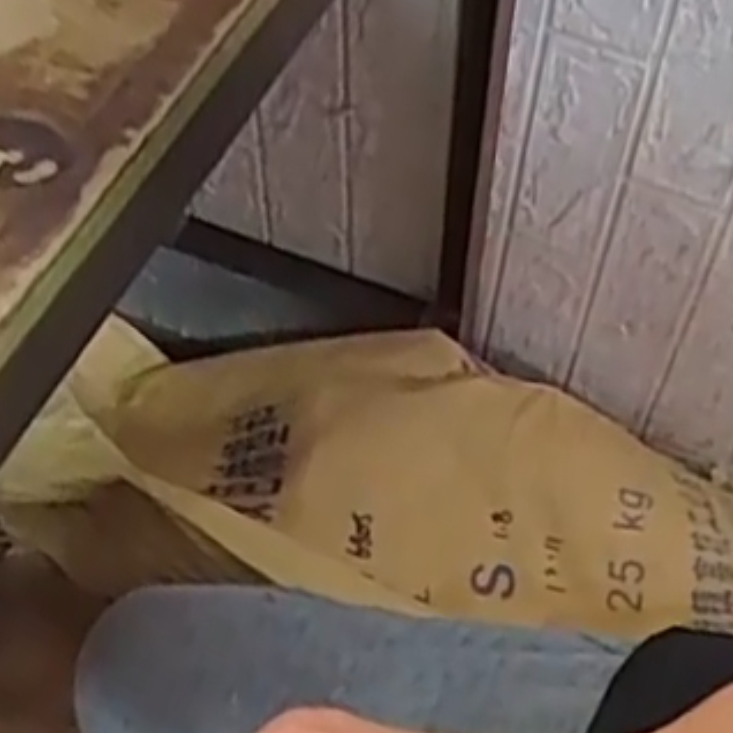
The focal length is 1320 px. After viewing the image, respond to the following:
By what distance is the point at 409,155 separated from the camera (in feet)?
3.236

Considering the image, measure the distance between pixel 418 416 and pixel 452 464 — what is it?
4.5 cm

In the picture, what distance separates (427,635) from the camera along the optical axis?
55.1cm

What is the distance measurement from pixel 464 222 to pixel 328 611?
1.661ft

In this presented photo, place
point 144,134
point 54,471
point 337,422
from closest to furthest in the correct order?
point 144,134 → point 54,471 → point 337,422

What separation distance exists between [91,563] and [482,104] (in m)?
0.404

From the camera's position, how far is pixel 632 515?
3.242 feet

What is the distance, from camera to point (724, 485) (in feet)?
3.572

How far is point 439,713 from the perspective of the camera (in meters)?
0.526

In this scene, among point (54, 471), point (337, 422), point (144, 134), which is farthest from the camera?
point (337, 422)

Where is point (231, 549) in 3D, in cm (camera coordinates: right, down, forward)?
(-7.8, 10.7, 76.6)

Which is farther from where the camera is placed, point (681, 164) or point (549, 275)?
point (549, 275)

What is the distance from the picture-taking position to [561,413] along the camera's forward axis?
1.035 metres

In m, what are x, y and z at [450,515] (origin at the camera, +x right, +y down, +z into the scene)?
(0.063, 0.111, 0.976)

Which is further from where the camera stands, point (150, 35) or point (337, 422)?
point (337, 422)

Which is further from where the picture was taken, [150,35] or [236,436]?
[236,436]

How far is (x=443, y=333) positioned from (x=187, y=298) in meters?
0.274

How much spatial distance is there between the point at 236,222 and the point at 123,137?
679 millimetres

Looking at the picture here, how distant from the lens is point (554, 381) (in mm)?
1093

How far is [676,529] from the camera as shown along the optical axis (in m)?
0.989

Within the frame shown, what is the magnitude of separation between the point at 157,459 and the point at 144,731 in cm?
45.4

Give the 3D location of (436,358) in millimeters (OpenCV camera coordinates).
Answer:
(55, -6, 1035)

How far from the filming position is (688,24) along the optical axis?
0.813 metres
